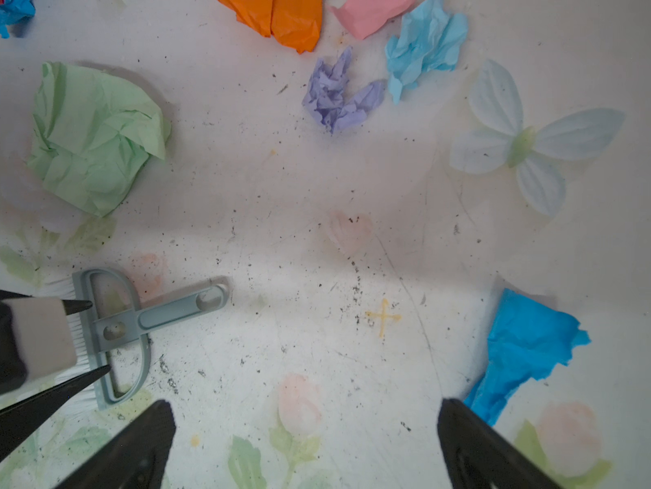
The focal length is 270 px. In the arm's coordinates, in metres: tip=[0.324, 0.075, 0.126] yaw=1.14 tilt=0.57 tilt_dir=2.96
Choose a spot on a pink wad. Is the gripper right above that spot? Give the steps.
Pink wad: pixel (363, 16)
Spot straight below the gripper: (325, 342)
Gap right in the picture ≈ 0.033 m
Gap up in the picture ≈ 0.241 m
Picture right, in the arm's axes = (cos(yaw), sin(yaw)) = (cos(1.14), sin(1.14)) = (0.418, 0.909)
Picture up, in the arm's axes = (-sin(yaw), cos(yaw)) = (-0.909, 0.418)
Move = gap right × picture right + gap up × picture up = 0.033 × (0.418, 0.909) + 0.241 × (-0.909, 0.418) = (-0.205, 0.131) m
Target = tip + move = (0.324, 0.075) + (-0.205, 0.131) = (0.119, 0.206) m
Distance to move = √((-0.205)² + 0.131²) = 0.243 m
Lined up (within 0.02 m)? 0.243 ≥ 0.02, so no
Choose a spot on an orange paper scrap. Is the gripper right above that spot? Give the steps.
Orange paper scrap: pixel (290, 19)
Spot straight below the gripper: (325, 342)
Gap right in the picture ≈ -0.025 m
Gap up in the picture ≈ 0.233 m
Picture right, in the arm's axes = (cos(yaw), sin(yaw)) = (cos(1.14), sin(1.14)) = (0.418, 0.909)
Picture up, in the arm's axes = (-sin(yaw), cos(yaw)) = (-0.909, 0.418)
Move = gap right × picture right + gap up × picture up = -0.025 × (0.418, 0.909) + 0.233 × (-0.909, 0.418) = (-0.222, 0.075) m
Target = tip + move = (0.324, 0.075) + (-0.222, 0.075) = (0.102, 0.150) m
Distance to move = √((-0.222)² + 0.075²) = 0.234 m
Lined up (within 0.02 m)? 0.234 ≥ 0.02, so no
